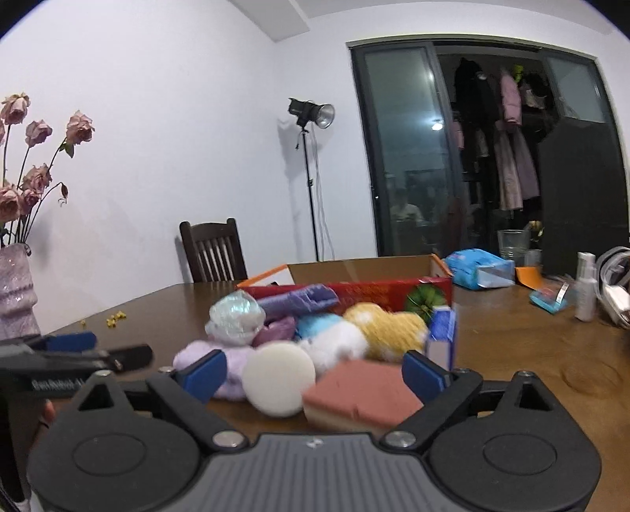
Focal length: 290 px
Question: Need depth of point (403, 310) from the camera.
Answer: 38.9 cm.

Question: Tell me which of point (129, 237) and point (487, 403) is more distant from the lens.
Answer: Point (129, 237).

Question: Tell me if point (96, 394) is farther away than point (497, 209).
Answer: No.

Question: which is nearer, point (141, 338) or point (420, 174)
Answer: Point (141, 338).

